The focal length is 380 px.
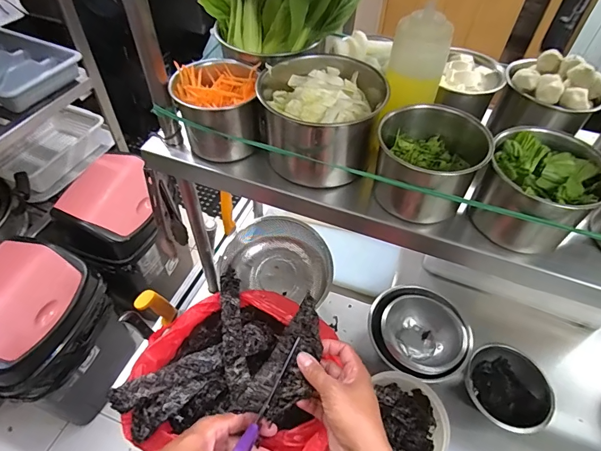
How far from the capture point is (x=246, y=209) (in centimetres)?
103.1

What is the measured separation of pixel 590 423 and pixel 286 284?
66.8 cm

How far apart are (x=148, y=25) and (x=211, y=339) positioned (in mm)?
414

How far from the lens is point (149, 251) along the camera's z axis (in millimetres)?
1444

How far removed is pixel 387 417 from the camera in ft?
1.920

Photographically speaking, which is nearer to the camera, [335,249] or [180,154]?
[180,154]

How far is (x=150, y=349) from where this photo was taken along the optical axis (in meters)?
0.542

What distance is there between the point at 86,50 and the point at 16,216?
588mm

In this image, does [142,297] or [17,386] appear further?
[17,386]

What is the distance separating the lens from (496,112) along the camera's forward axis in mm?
535

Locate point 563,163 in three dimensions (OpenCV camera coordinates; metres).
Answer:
(0.284, -0.068, 0.416)

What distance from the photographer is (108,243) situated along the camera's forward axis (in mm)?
1319

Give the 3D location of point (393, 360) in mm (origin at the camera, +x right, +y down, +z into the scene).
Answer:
(175, 253, 723)

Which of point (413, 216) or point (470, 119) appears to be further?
point (413, 216)

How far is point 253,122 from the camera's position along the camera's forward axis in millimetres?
494

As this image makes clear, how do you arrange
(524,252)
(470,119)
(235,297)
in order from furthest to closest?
(235,297)
(524,252)
(470,119)

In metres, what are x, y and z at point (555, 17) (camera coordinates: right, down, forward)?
(1.382, -1.125, 2.085)

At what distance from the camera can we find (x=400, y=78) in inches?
17.26

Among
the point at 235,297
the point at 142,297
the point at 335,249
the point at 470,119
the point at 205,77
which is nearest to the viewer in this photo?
the point at 470,119

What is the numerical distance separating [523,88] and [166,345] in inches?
23.36

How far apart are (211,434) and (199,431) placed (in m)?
0.014

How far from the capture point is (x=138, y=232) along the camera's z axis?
1.330 meters

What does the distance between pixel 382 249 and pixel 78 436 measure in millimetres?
1389
